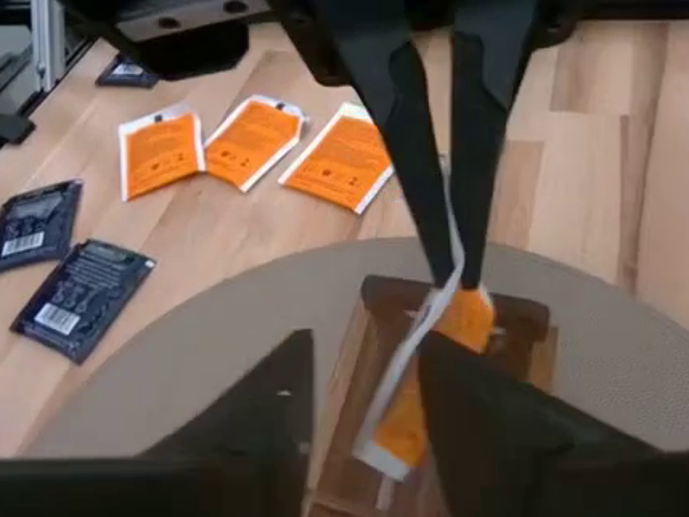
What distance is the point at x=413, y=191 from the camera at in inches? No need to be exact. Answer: 4 inches or so.
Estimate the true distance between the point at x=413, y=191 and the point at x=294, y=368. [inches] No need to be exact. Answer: About 2 inches, straight-line.
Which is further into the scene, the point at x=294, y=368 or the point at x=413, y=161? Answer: The point at x=413, y=161 lies farther out.
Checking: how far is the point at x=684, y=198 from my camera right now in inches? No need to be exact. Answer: It's about 11 inches away.
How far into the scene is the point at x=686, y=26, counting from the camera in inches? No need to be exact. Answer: 14 inches or so.
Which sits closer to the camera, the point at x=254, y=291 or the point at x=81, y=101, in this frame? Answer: Closer: the point at x=254, y=291
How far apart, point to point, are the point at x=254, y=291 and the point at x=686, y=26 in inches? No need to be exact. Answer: I'd say 13 inches.
